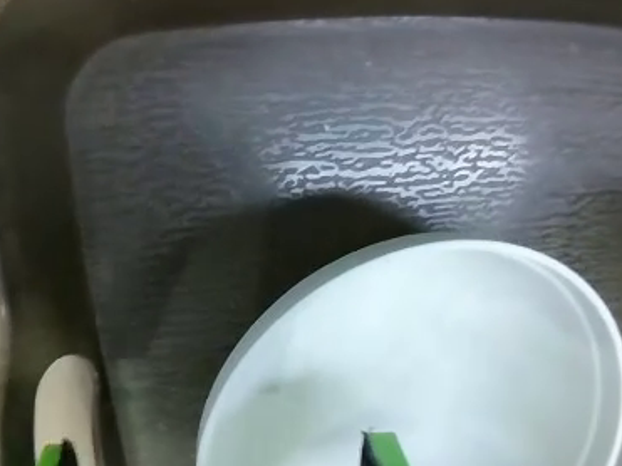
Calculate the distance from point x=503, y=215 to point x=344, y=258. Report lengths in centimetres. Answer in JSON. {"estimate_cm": 5.7}
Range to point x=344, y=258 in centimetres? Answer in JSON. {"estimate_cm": 15.8}
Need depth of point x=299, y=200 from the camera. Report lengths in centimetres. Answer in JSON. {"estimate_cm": 17.0}
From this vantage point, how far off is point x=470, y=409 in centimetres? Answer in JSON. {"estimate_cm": 17.8}
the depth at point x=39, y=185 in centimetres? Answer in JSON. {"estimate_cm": 14.9}
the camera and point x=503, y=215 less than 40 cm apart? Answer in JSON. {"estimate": true}
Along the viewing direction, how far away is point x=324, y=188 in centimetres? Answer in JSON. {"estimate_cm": 17.0}
